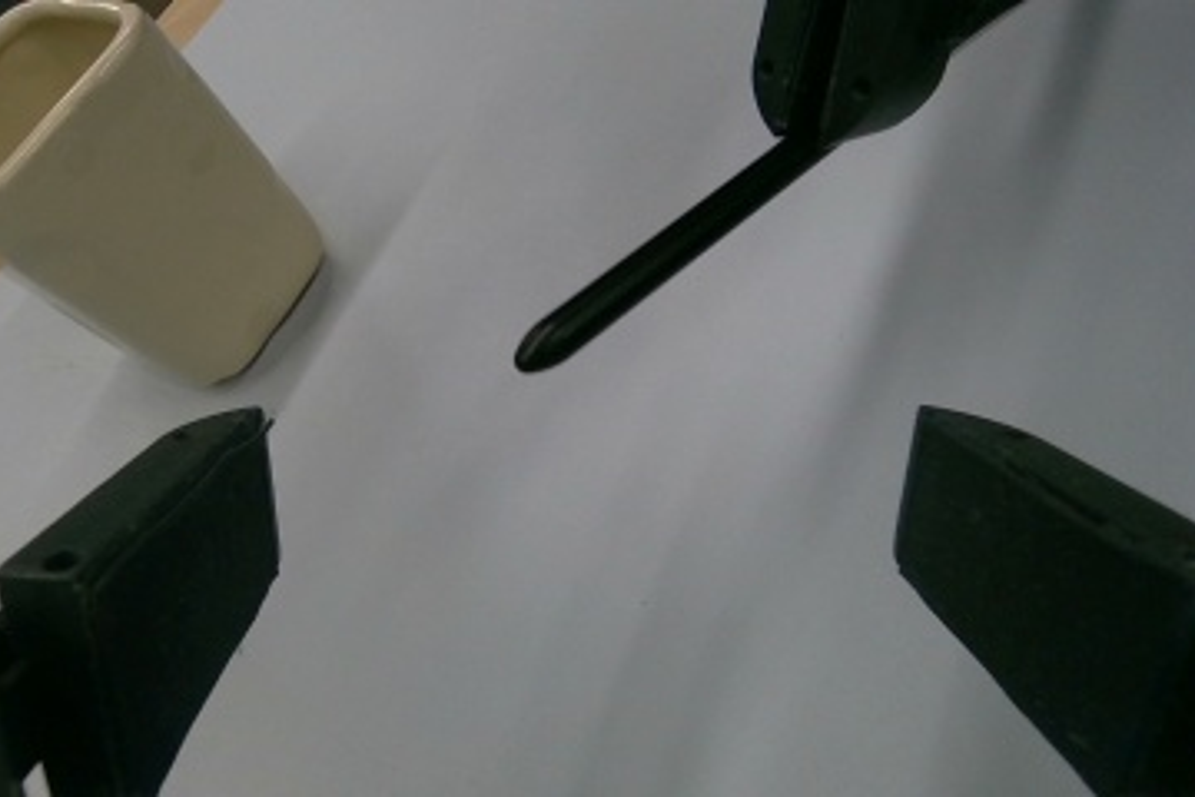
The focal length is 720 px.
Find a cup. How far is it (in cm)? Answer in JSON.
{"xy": [68, 151], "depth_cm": 19.3}
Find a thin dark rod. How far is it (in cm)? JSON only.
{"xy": [658, 257], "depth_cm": 11.5}
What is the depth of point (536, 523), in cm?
21.1
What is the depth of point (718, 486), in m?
0.199
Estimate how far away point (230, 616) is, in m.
0.083
